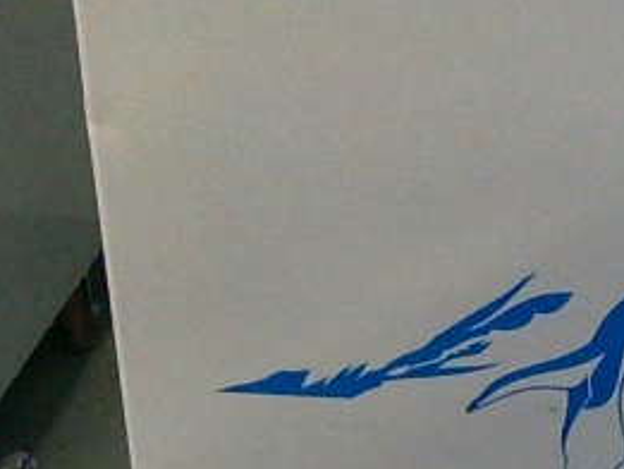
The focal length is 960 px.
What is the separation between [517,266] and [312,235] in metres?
0.06

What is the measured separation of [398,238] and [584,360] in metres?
0.07

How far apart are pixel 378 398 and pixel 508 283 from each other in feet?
0.18

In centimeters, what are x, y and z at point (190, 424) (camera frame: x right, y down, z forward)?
(-3.9, 6.2, 30.8)

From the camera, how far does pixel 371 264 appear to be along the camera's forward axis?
26.9 cm

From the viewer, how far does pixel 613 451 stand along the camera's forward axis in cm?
28.8

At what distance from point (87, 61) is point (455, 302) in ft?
0.39

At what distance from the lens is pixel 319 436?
30.2 cm

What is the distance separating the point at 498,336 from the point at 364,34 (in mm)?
96

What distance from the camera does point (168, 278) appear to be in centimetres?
28.0

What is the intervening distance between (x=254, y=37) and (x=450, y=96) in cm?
5.1

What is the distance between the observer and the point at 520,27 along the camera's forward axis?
9.04 inches

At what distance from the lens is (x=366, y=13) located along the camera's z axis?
233 millimetres

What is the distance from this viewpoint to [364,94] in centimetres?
24.3

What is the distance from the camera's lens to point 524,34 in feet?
0.76

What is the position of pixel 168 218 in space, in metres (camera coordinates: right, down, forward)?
(-0.041, -0.004, 0.276)

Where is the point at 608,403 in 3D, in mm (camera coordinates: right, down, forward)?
(89, 50, 280)

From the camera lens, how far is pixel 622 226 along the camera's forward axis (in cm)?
25.6
